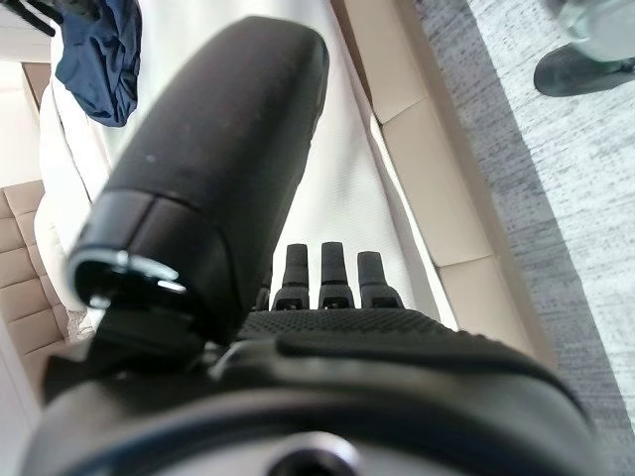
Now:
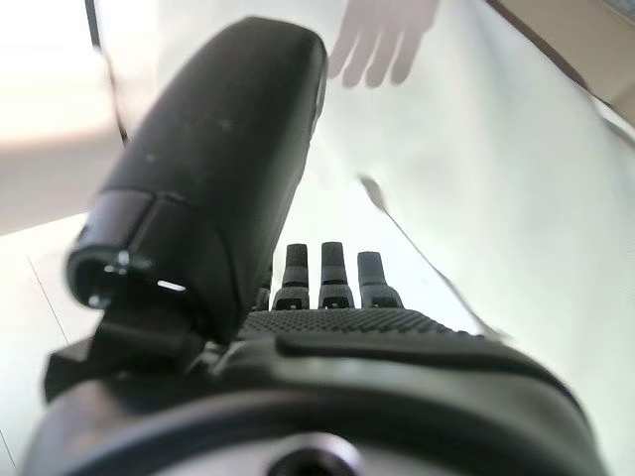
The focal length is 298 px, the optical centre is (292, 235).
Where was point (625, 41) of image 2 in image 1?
[415, 77]
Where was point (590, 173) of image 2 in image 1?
[326, 167]
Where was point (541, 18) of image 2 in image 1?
[367, 34]
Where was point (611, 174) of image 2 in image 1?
[341, 172]
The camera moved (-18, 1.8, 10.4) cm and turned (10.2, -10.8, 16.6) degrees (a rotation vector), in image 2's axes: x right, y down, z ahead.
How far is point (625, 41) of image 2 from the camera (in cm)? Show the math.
Same point in image 1: (415, 77)
Lens distortion: too large to triangulate
Estimated depth ≈ 32.6 cm
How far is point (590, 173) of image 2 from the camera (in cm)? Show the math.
Same point in image 1: (326, 167)
Lens distortion: small
Without the rotation = (326, 167) rotated by (-10.2, 10.8, -16.6) degrees = (369, 204)
Parallax in x = 369 - 590 = -221 px
Pixels from centre = 369 - 292 = 77 px
Depth = (focal length · move right - pixels from centre · move ahead) / parallax = (298 · (-18) - 77 · 10.4) / (-221) = (-5364 - 800.8) / (-221) = -6164.8 / (-221) = 27.9 cm
